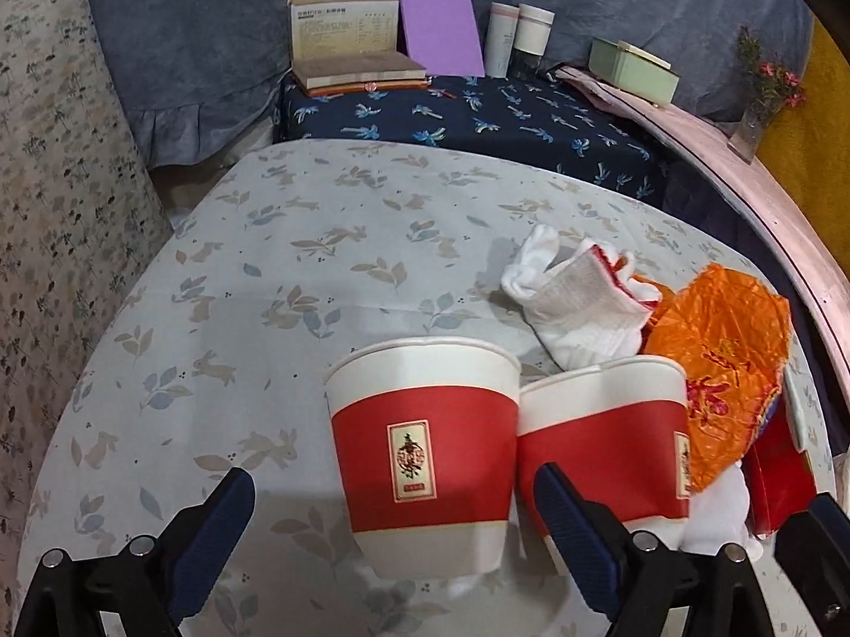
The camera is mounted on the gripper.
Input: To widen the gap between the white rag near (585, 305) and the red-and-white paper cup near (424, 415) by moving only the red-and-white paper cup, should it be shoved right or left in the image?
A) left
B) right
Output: A)
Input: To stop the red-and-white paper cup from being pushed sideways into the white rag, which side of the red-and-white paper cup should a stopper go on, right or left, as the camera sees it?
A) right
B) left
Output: A)
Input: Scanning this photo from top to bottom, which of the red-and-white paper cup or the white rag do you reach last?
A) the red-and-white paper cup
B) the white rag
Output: A)
